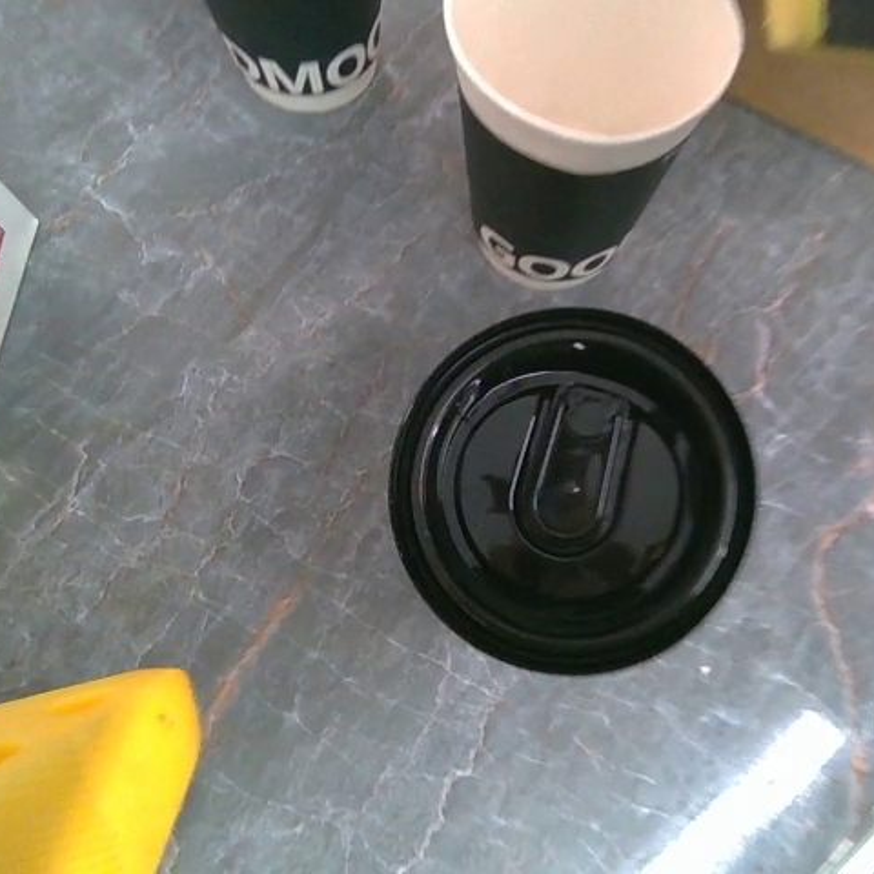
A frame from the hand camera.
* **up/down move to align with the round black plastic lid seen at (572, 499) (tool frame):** 28 millimeters down.
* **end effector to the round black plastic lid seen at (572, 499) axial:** 99 millimeters.
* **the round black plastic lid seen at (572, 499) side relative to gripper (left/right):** Right.
